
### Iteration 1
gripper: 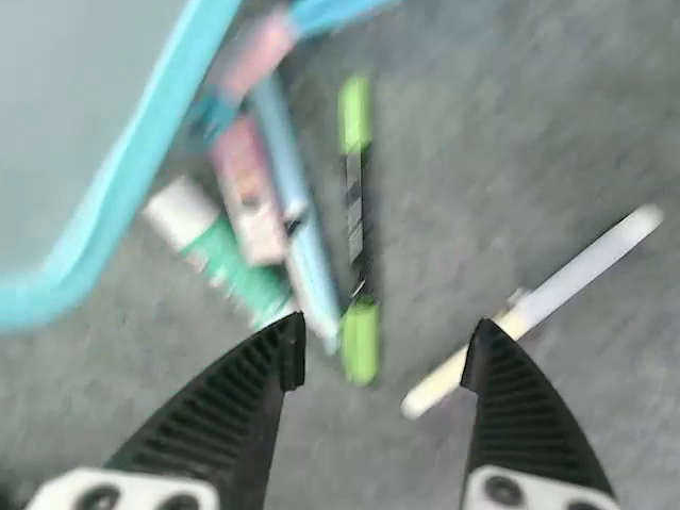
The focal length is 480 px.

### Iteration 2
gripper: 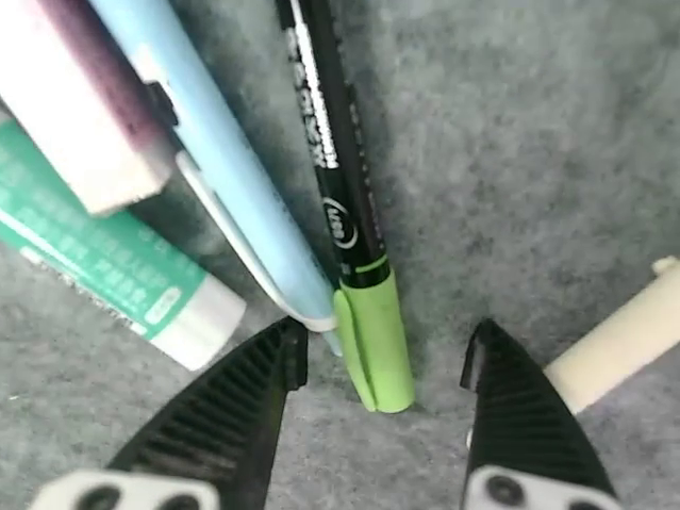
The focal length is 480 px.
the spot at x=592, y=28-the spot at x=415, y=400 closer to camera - The spot at x=592, y=28
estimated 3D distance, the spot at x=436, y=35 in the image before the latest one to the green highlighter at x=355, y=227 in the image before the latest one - 84 millimeters
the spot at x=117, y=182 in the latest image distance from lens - 91 millimeters
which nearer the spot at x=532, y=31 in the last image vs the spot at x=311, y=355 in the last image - The spot at x=532, y=31 in the last image
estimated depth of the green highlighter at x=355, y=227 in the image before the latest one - 215 millimeters
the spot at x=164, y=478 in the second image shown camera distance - 76 millimeters
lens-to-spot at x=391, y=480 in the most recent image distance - 150 millimeters
